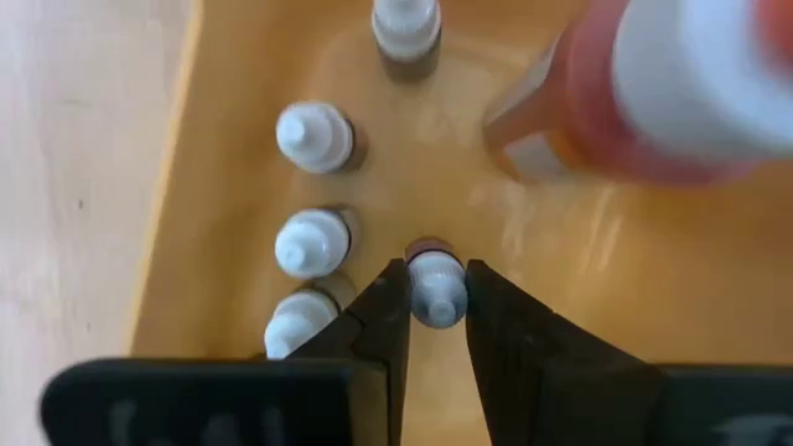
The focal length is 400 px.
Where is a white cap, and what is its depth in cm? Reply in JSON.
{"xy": [312, 128], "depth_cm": 9.6}
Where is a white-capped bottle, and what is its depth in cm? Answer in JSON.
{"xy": [409, 29], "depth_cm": 9.5}
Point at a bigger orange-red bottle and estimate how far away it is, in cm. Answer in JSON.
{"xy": [651, 100], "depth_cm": 4.7}
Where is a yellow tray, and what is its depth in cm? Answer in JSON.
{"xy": [659, 265], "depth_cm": 11.4}
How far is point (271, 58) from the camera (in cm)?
11.6
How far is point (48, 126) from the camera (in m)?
0.15
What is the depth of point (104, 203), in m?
0.15
